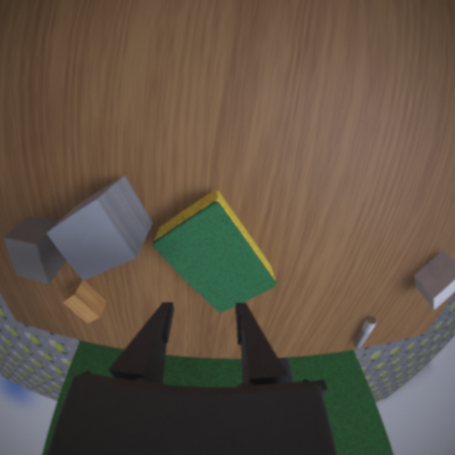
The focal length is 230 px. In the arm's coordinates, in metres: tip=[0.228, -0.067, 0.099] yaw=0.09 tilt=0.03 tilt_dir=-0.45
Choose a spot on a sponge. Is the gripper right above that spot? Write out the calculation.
Sponge: at (215, 253)
Spot straight below the gripper: (206, 241)
Offset right in the picture ≈ 0.007 m
Offset up in the picture ≈ -0.012 m
Picture right, in the arm's axes = (cos(yaw), sin(yaw)) = (cos(0.09), sin(0.09)) = (0.996, 0.090)
Picture up, in the arm's axes = (-sin(yaw), cos(yaw)) = (-0.090, 0.996)
Move = offset right × picture right + offset up × picture up = 0.007 × (0.996, 0.090) + (-0.012) × (-0.090, 0.996) = (0.008, -0.011) m
Target = tip + move = (0.228, -0.067) + (0.008, -0.011) = (0.236, -0.078) m
Distance to move = √(0.008² + (-0.011)²) = 0.014 m
Lined up (within 0.02 m)? 0.014 < 0.02, so yes
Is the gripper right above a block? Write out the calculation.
Block: at (102, 230)
Spot straight below the gripper: (206, 241)
Offset right in the picture ≈ -0.071 m
Offset up in the picture ≈ 0.026 m
Picture right, in the arm's axes = (cos(yaw), sin(yaw)) = (cos(0.09), sin(0.09)) = (0.996, 0.090)
Picture up, in the arm's axes = (-sin(yaw), cos(yaw)) = (-0.090, 0.996)
Move = offset right × picture right + offset up × picture up = -0.071 × (0.996, 0.090) + 0.026 × (-0.090, 0.996) = (-0.073, 0.020) m
Target = tip + move = (0.228, -0.067) + (-0.073, 0.020) = (0.155, -0.047) m
Distance to move = √((-0.073)² + 0.020²) = 0.076 m
Lined up (within 0.02 m)? 0.076 ≥ 0.02, so no
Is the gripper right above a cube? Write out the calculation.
Cube: at (34, 249)
Spot straight below the gripper: (206, 241)
Offset right in the picture ≈ -0.157 m
Offset up in the picture ≈ 0.005 m (as if seen from straight overhead; perspective puts the point's pixel below the landing spot)
Picture right, in the arm's axes = (cos(yaw), sin(yaw)) = (cos(0.09), sin(0.09)) = (0.996, 0.090)
Picture up, in the arm's axes = (-sin(yaw), cos(yaw)) = (-0.090, 0.996)
Move = offset right × picture right + offset up × picture up = -0.157 × (0.996, 0.090) + 0.005 × (-0.090, 0.996) = (-0.157, -0.009) m
Target = tip + move = (0.228, -0.067) + (-0.157, -0.009) = (0.071, -0.076) m
Distance to move = √((-0.157)² + (-0.009)²) = 0.157 m
Lined up (within 0.02 m)? 0.157 ≥ 0.02, so no
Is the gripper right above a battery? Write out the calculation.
Battery: at (365, 331)
Spot straight below the gripper: (206, 241)
Offset right in the picture ≈ 0.237 m
Offset up in the picture ≈ -0.181 m
Picture right, in the arm's axes = (cos(yaw), sin(yaw)) = (cos(0.09), sin(0.09)) = (0.996, 0.090)
Picture up, in the arm's axes = (-sin(yaw), cos(yaw)) = (-0.090, 0.996)
Move = offset right × picture right + offset up × picture up = 0.237 × (0.996, 0.090) + (-0.181) × (-0.090, 0.996) = (0.252, -0.159) m
Target = tip + move = (0.228, -0.067) + (0.252, -0.159) = (0.480, -0.226) m
Distance to move = √(0.252² + (-0.159)²) = 0.298 m
Lined up (within 0.02 m)? 0.298 ≥ 0.02, so no
